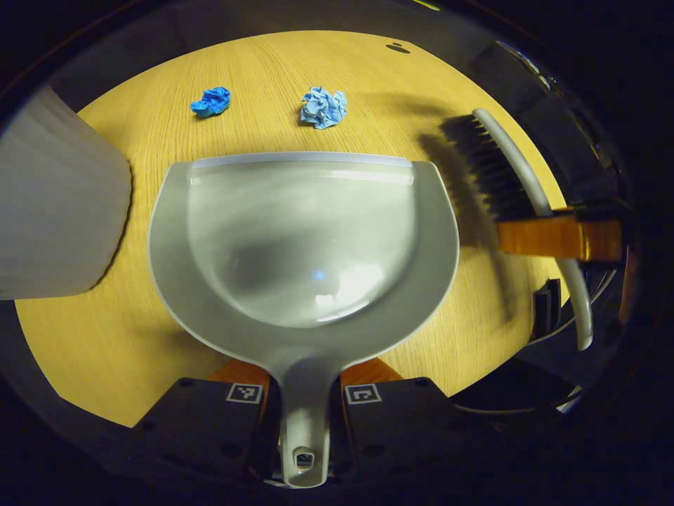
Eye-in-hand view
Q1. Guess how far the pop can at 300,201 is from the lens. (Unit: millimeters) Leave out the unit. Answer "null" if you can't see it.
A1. null

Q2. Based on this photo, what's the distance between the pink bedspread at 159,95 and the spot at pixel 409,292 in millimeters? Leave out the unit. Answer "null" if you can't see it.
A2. null

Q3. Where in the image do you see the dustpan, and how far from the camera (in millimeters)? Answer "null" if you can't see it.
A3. 304,238, 149 millimetres

